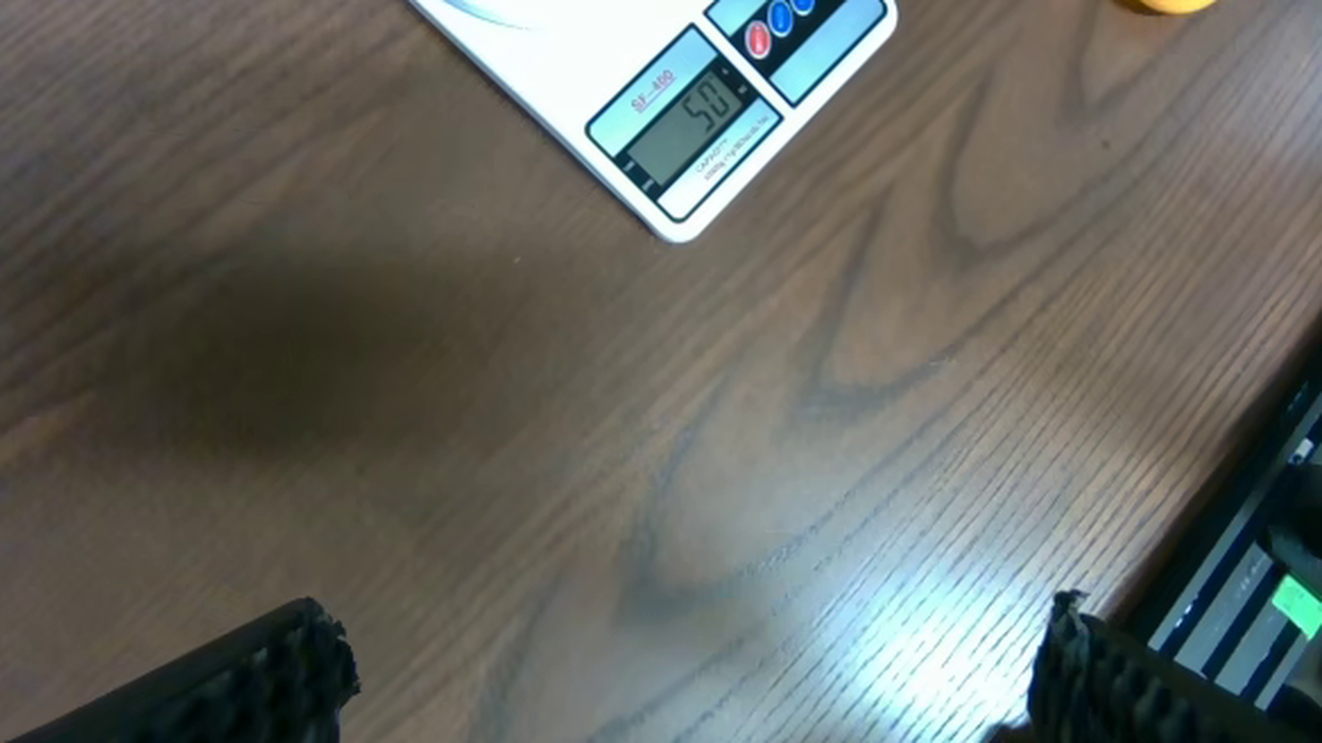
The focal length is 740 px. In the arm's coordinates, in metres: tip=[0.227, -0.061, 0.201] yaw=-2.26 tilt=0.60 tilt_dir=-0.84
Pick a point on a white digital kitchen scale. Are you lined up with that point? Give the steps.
White digital kitchen scale: at (675, 73)
Going straight down, the gripper lands at: (643, 541)
Gap right in the picture ≈ 0.009 m
Gap up in the picture ≈ 0.193 m
Picture right, in the arm's axes = (cos(yaw), sin(yaw)) = (cos(-2.26), sin(-2.26)) = (-0.636, -0.772)
Picture up, in the arm's axes = (-sin(yaw), cos(yaw)) = (0.772, -0.636)
Move = gap right × picture right + gap up × picture up = 0.009 × (-0.636, -0.772) + 0.193 × (0.772, -0.636) = (0.143, -0.130) m
New position = tip + move = (0.227, -0.061) + (0.143, -0.130) = (0.370, -0.191) m
Distance to move = √(0.143² + (-0.130)²) = 0.193 m
Lined up (within 0.02 m)? 0.193 ≥ 0.02, so no
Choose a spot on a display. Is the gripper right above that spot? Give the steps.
Display: at (696, 118)
Going straight down, the gripper lands at: (643, 541)
Gap right in the picture ≈ 0.018 m
Gap up in the picture ≈ 0.174 m
Picture right, in the arm's axes = (cos(yaw), sin(yaw)) = (cos(-2.26), sin(-2.26)) = (-0.636, -0.772)
Picture up, in the arm's axes = (-sin(yaw), cos(yaw)) = (0.772, -0.636)
Move = gap right × picture right + gap up × picture up = 0.018 × (-0.636, -0.772) + 0.174 × (0.772, -0.636) = (0.123, -0.125) m
New position = tip + move = (0.227, -0.061) + (0.123, -0.125) = (0.350, -0.186) m
Distance to move = √(0.123² + (-0.125)²) = 0.175 m
Lined up (within 0.02 m)? 0.175 ≥ 0.02, so no
